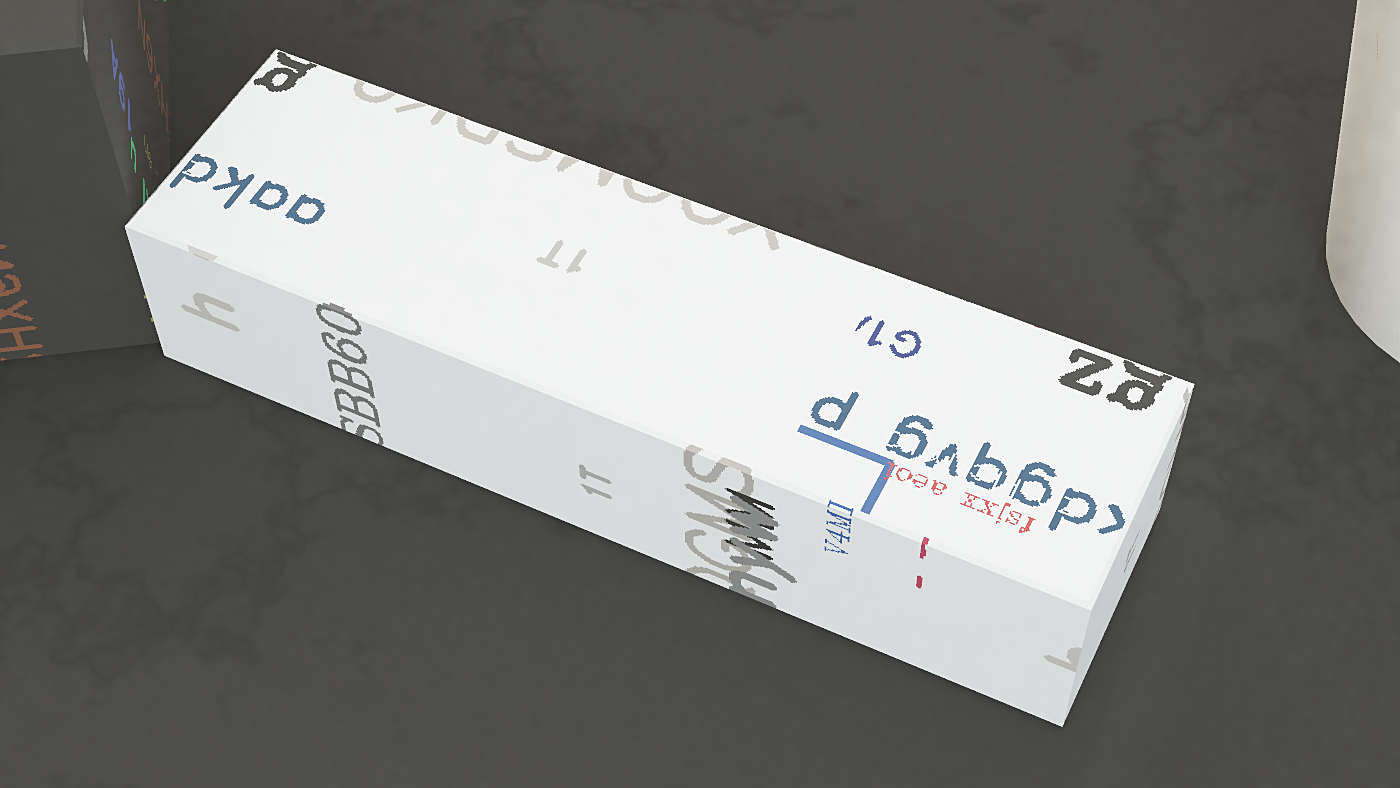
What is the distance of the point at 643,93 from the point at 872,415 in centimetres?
12.2

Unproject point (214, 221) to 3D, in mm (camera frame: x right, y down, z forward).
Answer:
(-83, -30, 393)

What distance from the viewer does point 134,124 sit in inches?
16.16

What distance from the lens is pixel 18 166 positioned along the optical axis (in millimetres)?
383

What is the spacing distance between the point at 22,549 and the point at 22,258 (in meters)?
0.051

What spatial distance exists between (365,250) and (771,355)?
7.2cm

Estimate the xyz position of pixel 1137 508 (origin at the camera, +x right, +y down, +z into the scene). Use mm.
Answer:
(68, 18, 357)

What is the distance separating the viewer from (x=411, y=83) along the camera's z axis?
1.527ft

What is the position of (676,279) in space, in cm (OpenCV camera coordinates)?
(-0.4, -1.9, 38.5)

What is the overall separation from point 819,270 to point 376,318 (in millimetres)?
74

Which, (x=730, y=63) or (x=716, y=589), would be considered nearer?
(x=716, y=589)

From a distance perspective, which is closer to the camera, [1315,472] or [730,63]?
[1315,472]

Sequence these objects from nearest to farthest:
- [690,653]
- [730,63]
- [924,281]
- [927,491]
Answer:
1. [927,491]
2. [690,653]
3. [924,281]
4. [730,63]

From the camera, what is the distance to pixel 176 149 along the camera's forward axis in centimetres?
45.5

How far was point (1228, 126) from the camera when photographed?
0.457 m

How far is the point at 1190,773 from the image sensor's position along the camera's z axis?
0.371 metres

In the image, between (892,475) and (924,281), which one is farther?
(924,281)

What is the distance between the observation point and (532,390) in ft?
1.222

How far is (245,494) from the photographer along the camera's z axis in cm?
40.4

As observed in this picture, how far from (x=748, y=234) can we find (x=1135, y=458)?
0.077m

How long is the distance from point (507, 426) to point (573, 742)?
54 millimetres

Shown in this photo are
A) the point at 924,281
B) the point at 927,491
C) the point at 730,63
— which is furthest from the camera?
the point at 730,63

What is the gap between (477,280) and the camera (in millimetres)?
385
